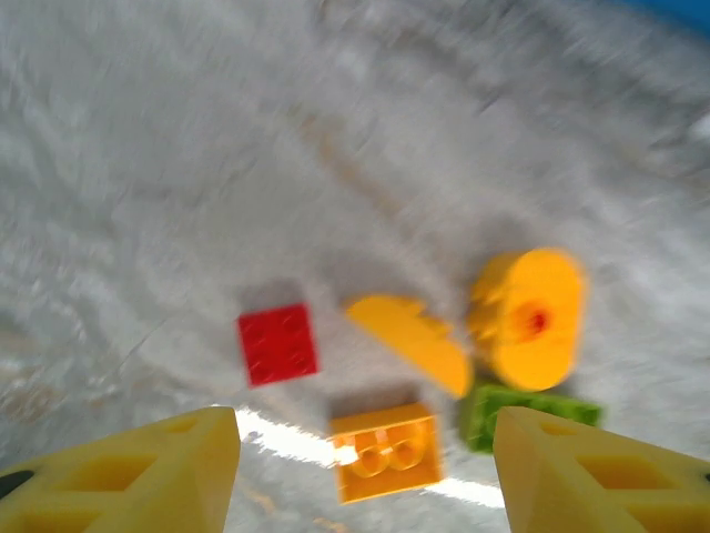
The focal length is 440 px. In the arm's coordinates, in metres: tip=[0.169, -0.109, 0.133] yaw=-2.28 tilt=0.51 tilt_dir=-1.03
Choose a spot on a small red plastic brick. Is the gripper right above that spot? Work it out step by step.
Small red plastic brick: at (277, 341)
Where the gripper would land: (324, 348)
Offset right in the picture ~ -0.021 m
Offset up in the picture ~ 0.007 m
Picture right, in the arm's axes = (cos(yaw), sin(yaw)) = (cos(-2.28), sin(-2.28)) = (-0.651, -0.759)
Picture up, in the arm's axes = (-sin(yaw), cos(yaw)) = (0.759, -0.651)
Move = offset right * picture right + offset up * picture up = -0.021 * (-0.651, -0.759) + 0.007 * (0.759, -0.651) = (0.019, 0.011) m
Target = tip + move = (0.169, -0.109) + (0.019, 0.011) = (0.188, -0.098) m
Length of the move = sqrt(0.019**2 + 0.011**2) = 0.022 m
Lined up (within 0.02 m)? 0.022 >= 0.02, so no
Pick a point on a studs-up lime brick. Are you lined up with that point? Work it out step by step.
Studs-up lime brick: at (486, 399)
Where the gripper would land: (324, 348)
Offset right in the picture ~ 0.073 m
Offset up in the picture ~ -0.023 m
Picture right, in the arm's axes = (cos(yaw), sin(yaw)) = (cos(-2.28), sin(-2.28)) = (-0.651, -0.759)
Picture up, in the arm's axes = (-sin(yaw), cos(yaw)) = (0.759, -0.651)
Move = offset right * picture right + offset up * picture up = 0.073 * (-0.651, -0.759) + (-0.023) * (0.759, -0.651) = (-0.065, -0.040) m
Target = tip + move = (0.169, -0.109) + (-0.065, -0.040) = (0.104, -0.149) m
Length of the move = sqrt((-0.065)**2 + (-0.040)**2) = 0.076 m
Lined up (within 0.02 m)? 0.076 >= 0.02, so no
